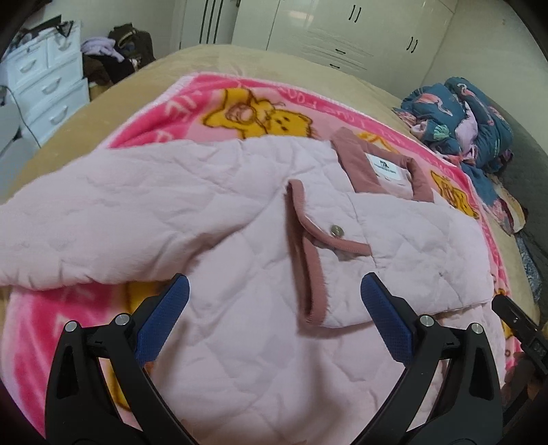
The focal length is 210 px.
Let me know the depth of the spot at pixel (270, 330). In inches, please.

Roughly 5.7 in from the viewpoint.

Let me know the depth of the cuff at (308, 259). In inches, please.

Roughly 6.6 in from the viewpoint.

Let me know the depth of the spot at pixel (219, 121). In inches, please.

Roughly 13.5 in from the viewpoint.

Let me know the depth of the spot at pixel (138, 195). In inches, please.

Roughly 6.5 in from the viewpoint.

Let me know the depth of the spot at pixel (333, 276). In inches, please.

Roughly 6.5 in from the viewpoint.

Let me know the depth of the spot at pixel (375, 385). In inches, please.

Roughly 4.9 in from the viewpoint.

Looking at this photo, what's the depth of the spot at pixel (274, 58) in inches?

About 36.9 in.

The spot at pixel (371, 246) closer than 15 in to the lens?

yep

